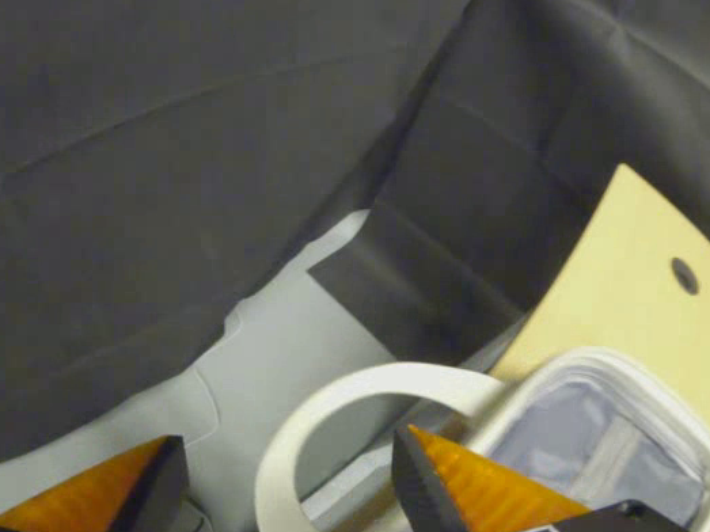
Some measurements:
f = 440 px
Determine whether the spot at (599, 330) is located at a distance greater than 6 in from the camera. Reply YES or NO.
YES.

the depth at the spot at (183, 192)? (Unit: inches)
23.8 in.

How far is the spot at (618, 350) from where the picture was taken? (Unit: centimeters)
35.3 cm.

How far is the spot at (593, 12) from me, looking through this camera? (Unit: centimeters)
64.2 cm.

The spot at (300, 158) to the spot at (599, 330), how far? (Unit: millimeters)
584 mm.

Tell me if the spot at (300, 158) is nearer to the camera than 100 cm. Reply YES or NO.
YES.

